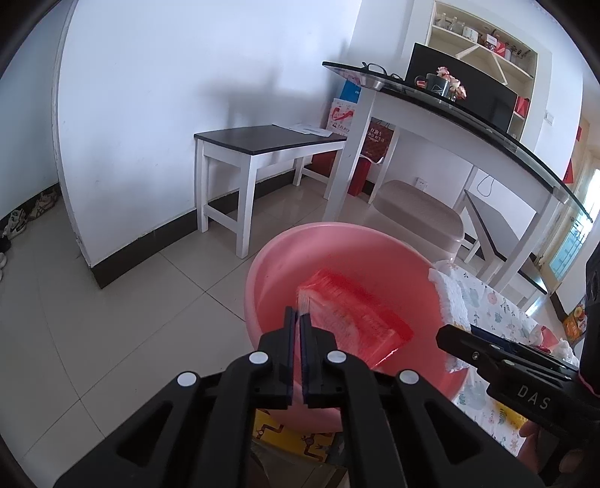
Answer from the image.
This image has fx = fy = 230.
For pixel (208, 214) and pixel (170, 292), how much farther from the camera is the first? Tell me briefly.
By about 0.210 meters.
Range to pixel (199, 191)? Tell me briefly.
Approximately 0.886 meters.
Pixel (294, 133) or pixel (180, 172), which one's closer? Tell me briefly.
Looks like pixel (180, 172).
